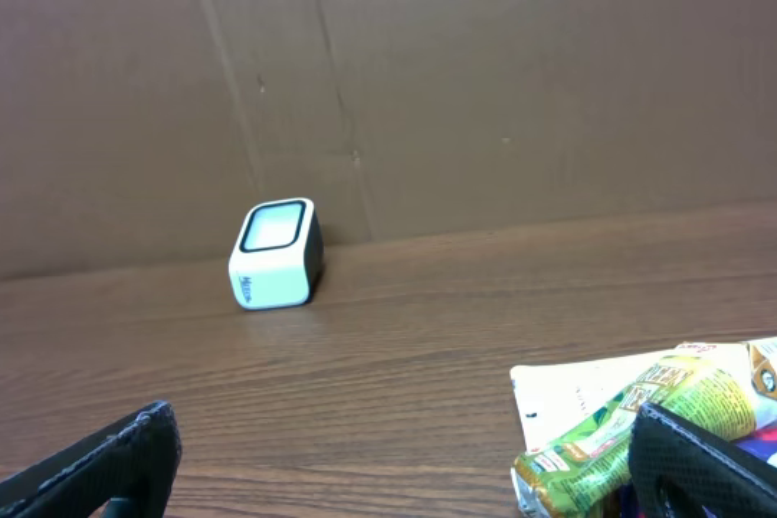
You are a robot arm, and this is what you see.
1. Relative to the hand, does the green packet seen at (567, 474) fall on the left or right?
right
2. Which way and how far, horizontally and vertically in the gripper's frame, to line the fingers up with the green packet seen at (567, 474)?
Right: 3.1 in; down: 4.4 in
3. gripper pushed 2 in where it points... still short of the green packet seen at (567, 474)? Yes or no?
Yes
